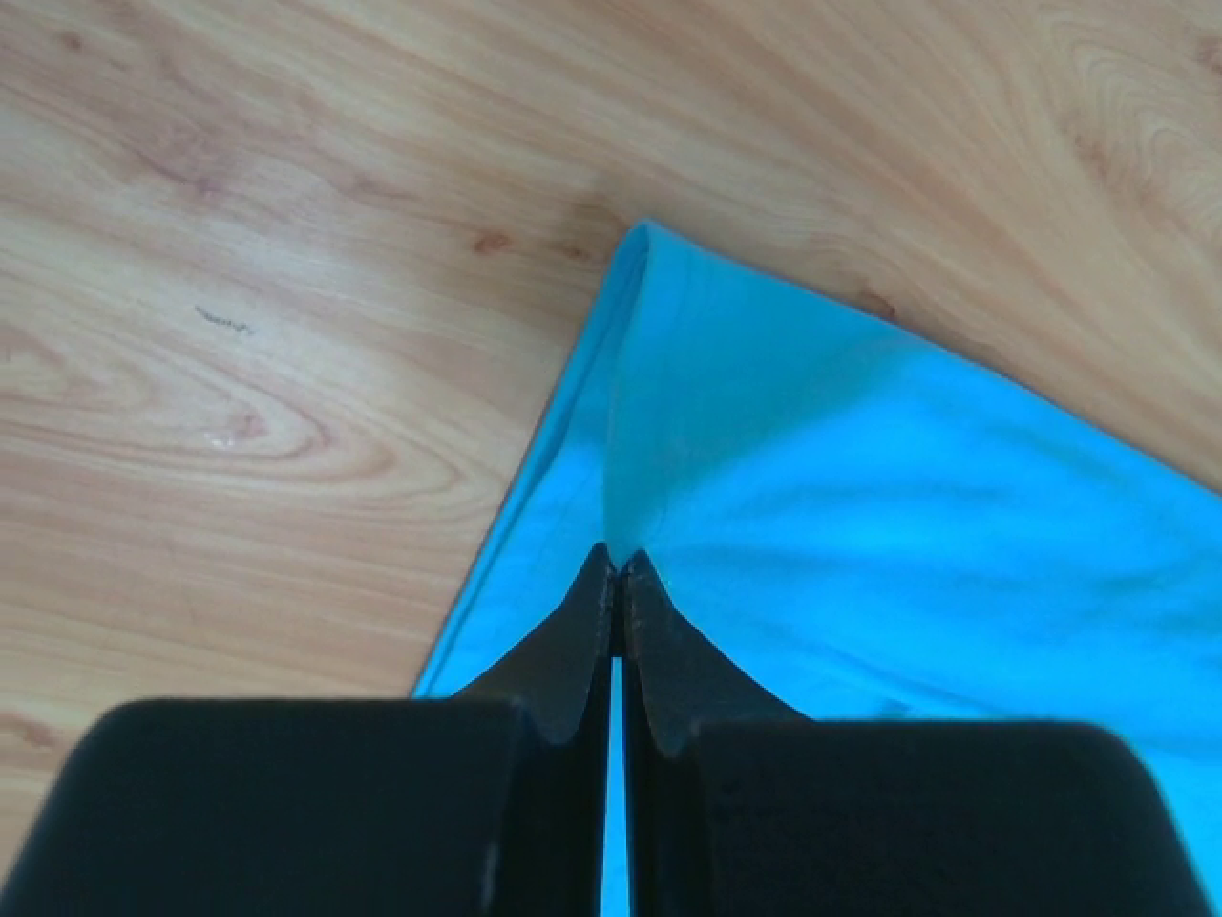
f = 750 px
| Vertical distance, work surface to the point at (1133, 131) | 0 cm |
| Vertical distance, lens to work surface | 19 cm |
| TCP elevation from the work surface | 7 cm |
